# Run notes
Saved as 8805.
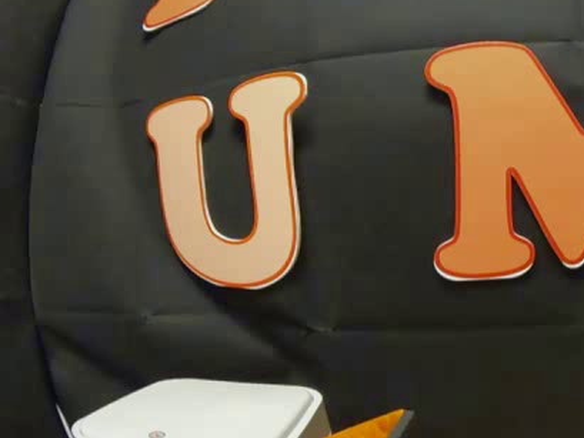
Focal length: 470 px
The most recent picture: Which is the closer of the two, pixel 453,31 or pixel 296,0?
pixel 453,31
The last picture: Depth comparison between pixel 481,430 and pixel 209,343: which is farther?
pixel 209,343
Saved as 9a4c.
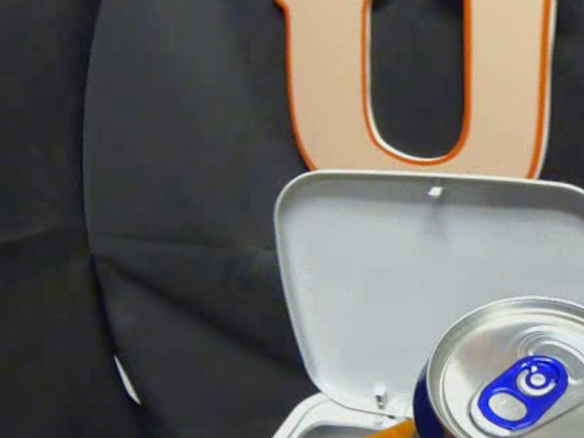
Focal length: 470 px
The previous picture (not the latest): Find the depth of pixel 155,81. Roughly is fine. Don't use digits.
eight hundred twenty-nine millimetres
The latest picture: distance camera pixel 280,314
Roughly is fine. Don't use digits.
six hundred five millimetres
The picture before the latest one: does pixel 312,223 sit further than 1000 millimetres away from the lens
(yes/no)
no
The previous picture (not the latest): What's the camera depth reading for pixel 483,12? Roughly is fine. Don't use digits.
five hundred twenty-eight millimetres
